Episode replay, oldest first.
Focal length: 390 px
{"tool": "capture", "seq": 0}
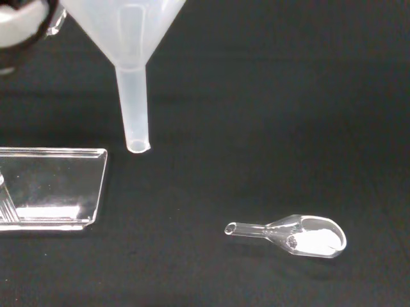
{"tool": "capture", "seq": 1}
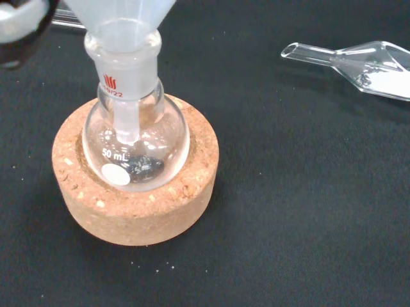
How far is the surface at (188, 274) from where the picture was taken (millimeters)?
approximately 182 mm
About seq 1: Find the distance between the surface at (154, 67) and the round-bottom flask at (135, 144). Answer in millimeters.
approximately 36 mm
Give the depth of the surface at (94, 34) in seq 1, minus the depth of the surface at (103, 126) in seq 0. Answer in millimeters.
-326 mm
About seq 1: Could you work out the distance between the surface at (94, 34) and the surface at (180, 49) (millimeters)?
approximately 162 mm
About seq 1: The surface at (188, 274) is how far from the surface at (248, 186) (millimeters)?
approximately 60 mm
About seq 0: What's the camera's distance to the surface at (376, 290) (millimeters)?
approximately 335 mm
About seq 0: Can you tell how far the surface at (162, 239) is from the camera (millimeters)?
approximately 354 mm
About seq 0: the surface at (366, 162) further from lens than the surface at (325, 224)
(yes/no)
yes
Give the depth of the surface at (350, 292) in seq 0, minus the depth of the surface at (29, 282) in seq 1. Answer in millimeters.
159 mm
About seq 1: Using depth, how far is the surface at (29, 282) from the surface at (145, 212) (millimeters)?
approximately 60 mm
